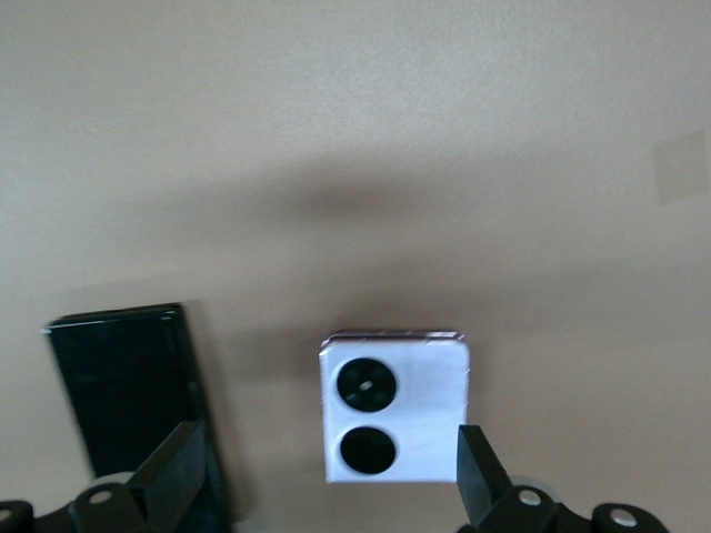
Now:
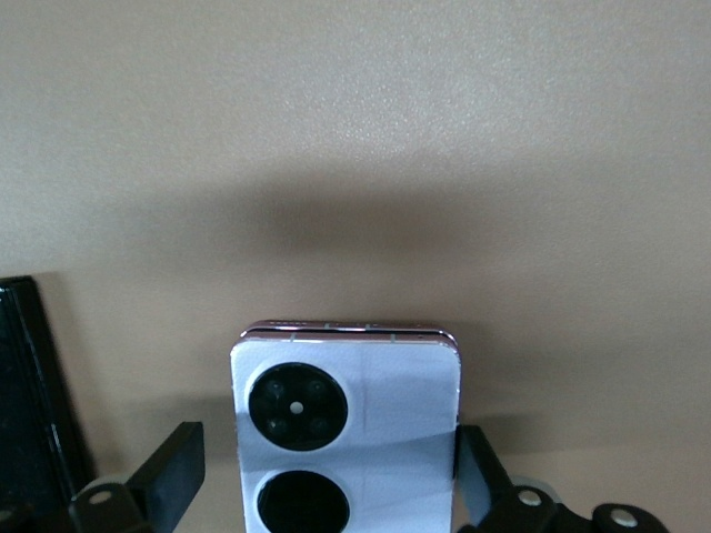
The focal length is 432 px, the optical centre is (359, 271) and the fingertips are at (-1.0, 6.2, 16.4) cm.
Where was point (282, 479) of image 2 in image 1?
[355, 431]
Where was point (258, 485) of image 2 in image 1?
[339, 436]
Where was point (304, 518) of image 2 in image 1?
[369, 456]
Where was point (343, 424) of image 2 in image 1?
[394, 395]
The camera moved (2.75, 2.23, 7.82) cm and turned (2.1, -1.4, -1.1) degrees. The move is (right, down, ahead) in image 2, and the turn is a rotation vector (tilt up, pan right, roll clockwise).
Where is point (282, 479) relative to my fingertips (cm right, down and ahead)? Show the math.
In image 1: (355, 431)
Lens distortion: small
Without the rotation = (355, 431) rotated by (-2.1, 1.4, 1.1) degrees = (362, 449)
Disparity in x = 362 - 282 = 80 px
Pixels from centre = 362 - 359 = 3 px
Depth = (focal length * move right - pixels from centre * move ahead) / disparity = (432 * 2.75 - 3 * 7.82) / 80 = (1188 - 23.46) / 80 = 1164.54 / 80 = 14.6 cm
Right of the camera = (x - centre x) * depth / focal length = (282 - 359) * 14.6 / 432 = -2.6 cm
Down from the camera = (y - centre y) * depth / focal length = (479 - 271) * 14.6 / 432 = 7.0 cm
Offset = (right, down, depth) - fingertips = (-2.6, 7.0, 14.6) - (-1.0, 6.2, 16.4) = (-1.6, 0.8, -1.8) cm
Is that point where the fingertips would close? yes
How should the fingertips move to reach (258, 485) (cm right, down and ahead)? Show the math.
In image 1: (339, 436)
Lens distortion: small
Without the rotation = (339, 436) rotated by (-2.1, 1.4, 1.1) degrees = (346, 454)
Disparity in x = 346 - 258 = 88 px
Pixels from centre = 346 - 359 = -13 px
Depth = (focal length * move right - pixels from centre * move ahead) / disparity = (432 * 2.75 - (-13) * 7.82) / 88 = (1188 - (-101.66)) / 88 = 1289.66 / 88 = 14.7 cm
Right of the camera = (x - centre x) * depth / focal length = (258 - 359) * 14.7 / 432 = -3.4 cm
Down from the camera = (y - centre y) * depth / focal length = (485 - 271) * 14.7 / 432 = 7.3 cm
Offset = (right, down, depth) - fingertips = (-3.4, 7.3, 14.7) - (-1.0, 6.2, 16.4) = (-2.4, 1.1, -1.7) cm
Is that point where the fingertips would close? maybe
